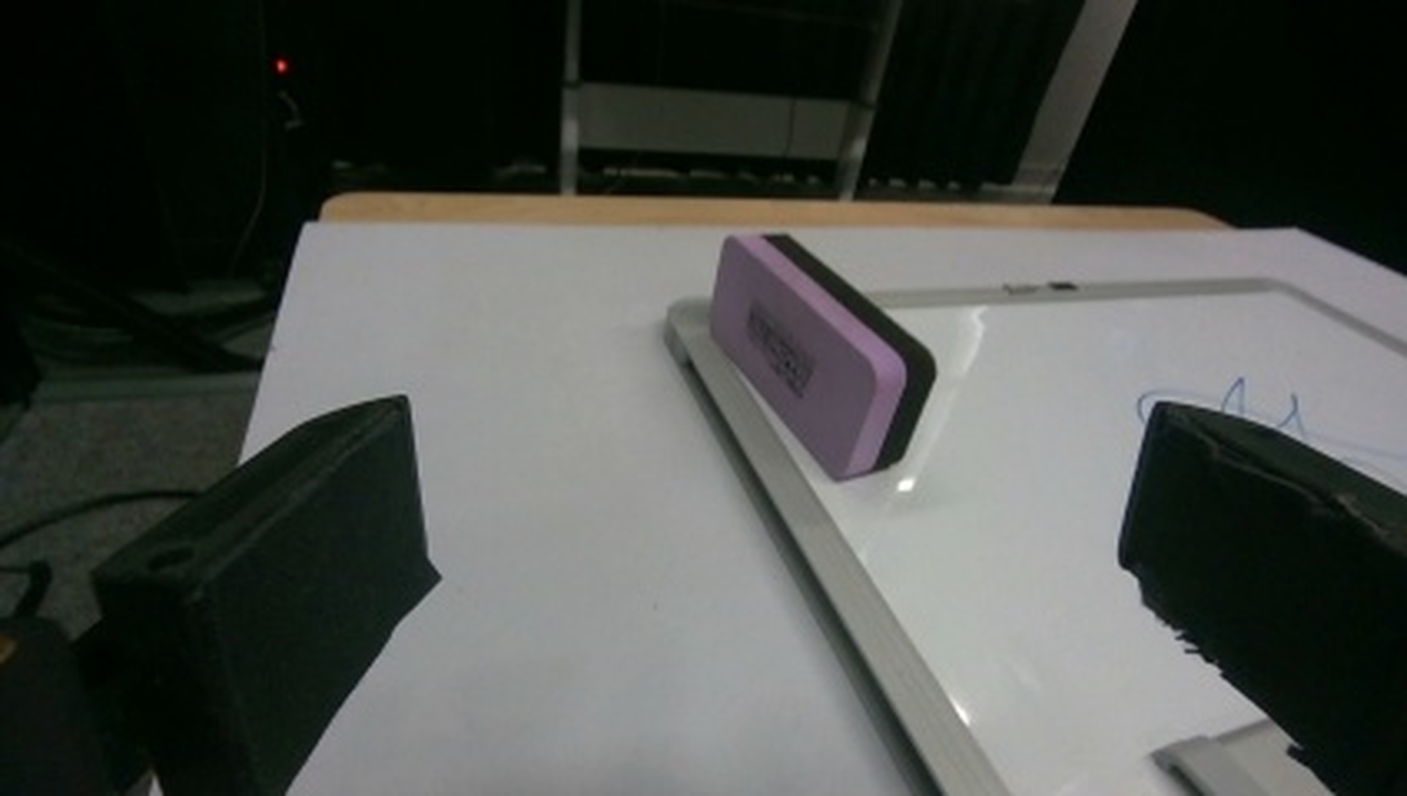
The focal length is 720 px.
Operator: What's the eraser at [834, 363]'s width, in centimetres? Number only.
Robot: 5.7
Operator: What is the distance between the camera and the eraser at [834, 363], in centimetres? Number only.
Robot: 24.8
